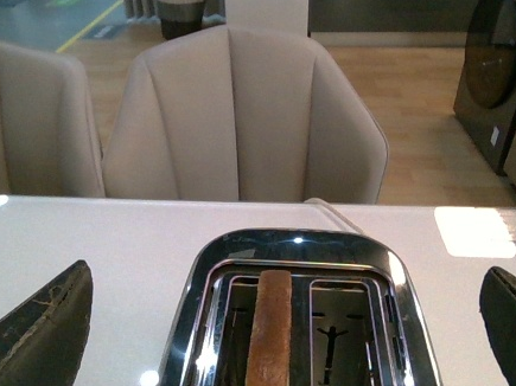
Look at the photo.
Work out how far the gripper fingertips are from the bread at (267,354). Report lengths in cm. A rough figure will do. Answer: roughly 12 cm
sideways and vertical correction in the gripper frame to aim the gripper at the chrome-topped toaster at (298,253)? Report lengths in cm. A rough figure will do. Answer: right 3 cm, down 14 cm
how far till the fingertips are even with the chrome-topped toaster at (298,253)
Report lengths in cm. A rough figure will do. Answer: roughly 18 cm
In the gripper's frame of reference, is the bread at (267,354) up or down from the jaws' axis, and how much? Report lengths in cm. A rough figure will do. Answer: down 10 cm
